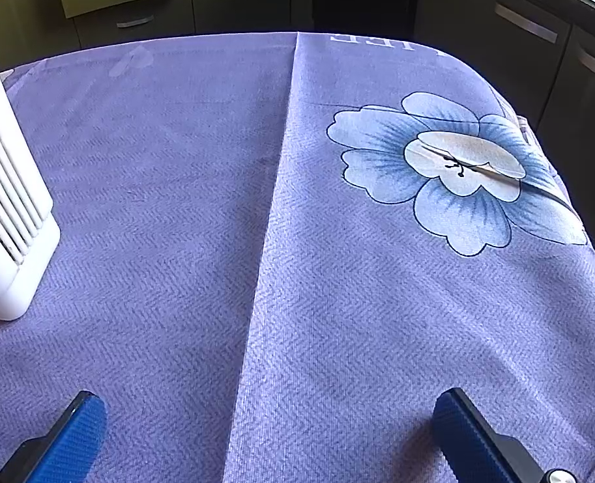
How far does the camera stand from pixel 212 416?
4.22 inches

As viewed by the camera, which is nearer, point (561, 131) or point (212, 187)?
point (212, 187)

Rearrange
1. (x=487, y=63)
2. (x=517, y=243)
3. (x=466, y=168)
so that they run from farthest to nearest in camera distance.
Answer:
(x=487, y=63), (x=466, y=168), (x=517, y=243)

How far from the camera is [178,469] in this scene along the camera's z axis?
0.095m

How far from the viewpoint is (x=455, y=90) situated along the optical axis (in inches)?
10.13

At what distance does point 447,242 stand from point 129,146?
0.538 ft

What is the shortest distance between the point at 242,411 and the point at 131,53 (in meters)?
0.310

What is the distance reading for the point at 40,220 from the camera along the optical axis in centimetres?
13.2

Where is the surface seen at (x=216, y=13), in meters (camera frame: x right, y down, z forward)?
(-0.300, -0.923, 1.399)

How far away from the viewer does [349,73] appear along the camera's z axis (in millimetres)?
262

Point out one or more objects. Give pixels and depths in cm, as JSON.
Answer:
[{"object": "purple flowered cloth", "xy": [241, 222], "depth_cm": 16.0}]

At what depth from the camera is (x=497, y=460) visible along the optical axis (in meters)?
0.072

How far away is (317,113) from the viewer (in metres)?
0.220

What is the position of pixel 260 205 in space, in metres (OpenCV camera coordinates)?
(-0.015, -0.015, 0.167)

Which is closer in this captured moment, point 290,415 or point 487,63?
point 290,415

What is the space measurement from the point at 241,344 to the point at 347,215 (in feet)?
0.234

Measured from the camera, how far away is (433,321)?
0.433ft

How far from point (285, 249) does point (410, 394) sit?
6.9cm
